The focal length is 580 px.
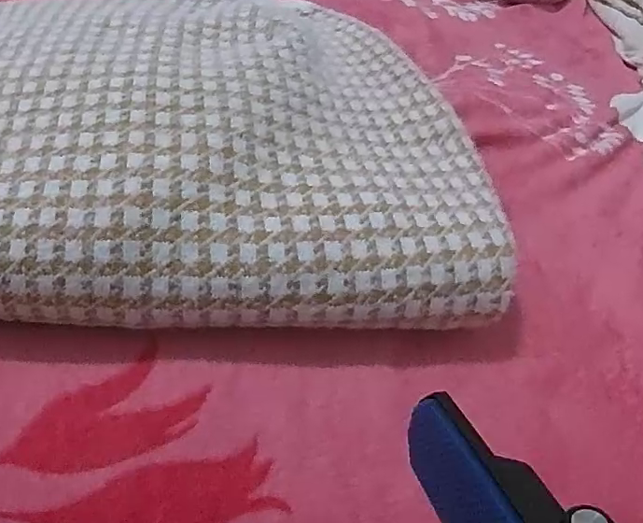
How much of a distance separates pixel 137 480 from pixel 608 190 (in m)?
0.362

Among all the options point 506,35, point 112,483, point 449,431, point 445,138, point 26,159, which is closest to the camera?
point 449,431

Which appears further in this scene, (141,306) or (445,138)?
(445,138)

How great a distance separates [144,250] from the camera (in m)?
0.216

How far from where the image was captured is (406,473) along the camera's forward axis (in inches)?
8.55

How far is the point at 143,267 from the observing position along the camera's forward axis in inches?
8.47

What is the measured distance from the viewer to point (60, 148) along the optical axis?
8.97 inches

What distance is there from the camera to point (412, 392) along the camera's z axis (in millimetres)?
242

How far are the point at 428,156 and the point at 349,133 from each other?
4.4cm

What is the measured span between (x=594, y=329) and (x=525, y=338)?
0.047 metres

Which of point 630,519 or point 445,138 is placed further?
point 445,138

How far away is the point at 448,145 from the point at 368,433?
6.40 inches

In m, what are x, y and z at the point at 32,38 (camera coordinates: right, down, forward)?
(-0.162, -0.132, 0.284)

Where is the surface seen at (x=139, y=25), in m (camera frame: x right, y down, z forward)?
(-0.105, -0.144, 0.313)

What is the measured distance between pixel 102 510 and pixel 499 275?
0.617 ft

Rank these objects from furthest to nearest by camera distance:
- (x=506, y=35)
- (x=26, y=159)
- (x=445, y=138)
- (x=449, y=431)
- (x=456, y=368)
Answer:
(x=506, y=35)
(x=445, y=138)
(x=456, y=368)
(x=26, y=159)
(x=449, y=431)

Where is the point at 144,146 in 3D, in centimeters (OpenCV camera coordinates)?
(-7.5, -5.0, 23.5)

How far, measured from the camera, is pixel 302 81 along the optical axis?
30.4cm

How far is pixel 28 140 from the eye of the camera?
0.750 ft

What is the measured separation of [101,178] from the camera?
0.221 metres

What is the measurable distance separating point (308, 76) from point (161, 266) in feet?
0.500

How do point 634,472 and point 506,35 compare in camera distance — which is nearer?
point 634,472

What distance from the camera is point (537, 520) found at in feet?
0.257
